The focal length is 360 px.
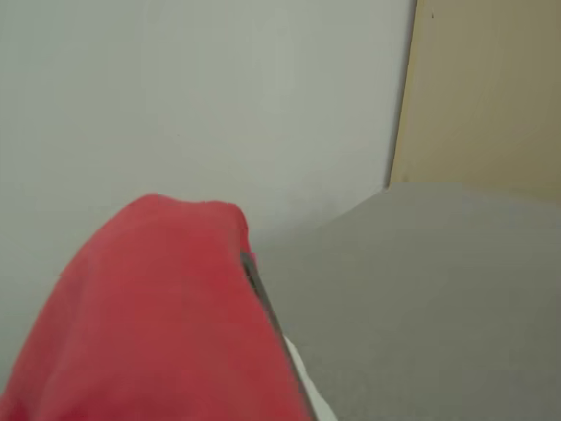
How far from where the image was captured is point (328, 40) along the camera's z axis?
76.8cm

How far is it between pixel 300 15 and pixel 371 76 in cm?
29.8

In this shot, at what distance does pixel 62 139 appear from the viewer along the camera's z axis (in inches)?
17.62

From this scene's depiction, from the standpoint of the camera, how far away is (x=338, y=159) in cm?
92.6

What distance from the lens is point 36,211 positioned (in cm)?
44.3

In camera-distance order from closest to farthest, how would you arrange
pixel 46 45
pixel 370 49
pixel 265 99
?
pixel 46 45, pixel 265 99, pixel 370 49

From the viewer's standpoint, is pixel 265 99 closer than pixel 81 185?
No

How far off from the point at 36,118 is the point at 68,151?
5.7 cm

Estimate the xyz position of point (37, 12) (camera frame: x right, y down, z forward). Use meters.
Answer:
(-0.286, -0.237, 0.396)

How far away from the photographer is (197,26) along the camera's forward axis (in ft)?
1.814

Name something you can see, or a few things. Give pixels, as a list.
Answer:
- seat [492,313]
- clothing [155,359]

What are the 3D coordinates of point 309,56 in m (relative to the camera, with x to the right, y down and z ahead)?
(0.053, -0.304, 0.745)

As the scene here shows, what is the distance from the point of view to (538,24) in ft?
2.894

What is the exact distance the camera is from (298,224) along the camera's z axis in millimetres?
890

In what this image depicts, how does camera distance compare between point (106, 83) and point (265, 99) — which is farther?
point (265, 99)

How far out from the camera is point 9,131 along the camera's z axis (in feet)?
1.315

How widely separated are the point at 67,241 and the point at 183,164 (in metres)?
0.224

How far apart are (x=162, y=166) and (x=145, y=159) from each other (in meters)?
0.033
